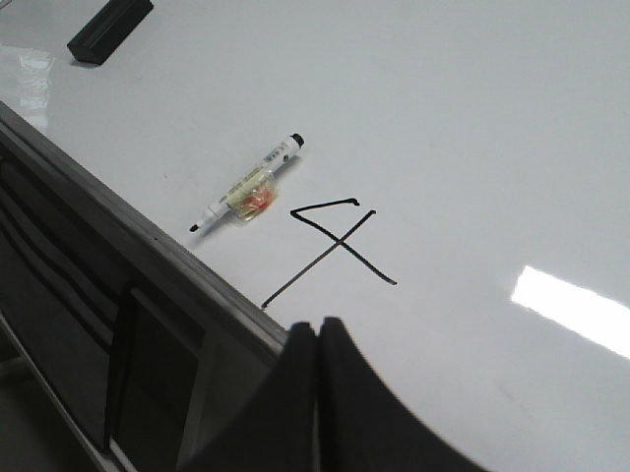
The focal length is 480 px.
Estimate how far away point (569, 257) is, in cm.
34.3
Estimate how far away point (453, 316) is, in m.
0.342
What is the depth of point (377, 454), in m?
0.064
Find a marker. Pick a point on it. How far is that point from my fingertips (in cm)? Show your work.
Where the fingertips would meet: pixel (322, 356), depth ≈ 11.7 cm
Marker: pixel (252, 194), depth ≈ 43.7 cm
Ahead = object depth - fingertip depth = 43.7 - 11.7 = 32.0 cm
Right of the fingertips ≈ -6.1 cm
Down from the fingertips ≈ -6.1 cm
Distance = sqrt(ahead^2 + right^2 + down^2) = sqrt(32.0^2 + (-6.1)^2 + (-6.1)^2) = 33.1 cm
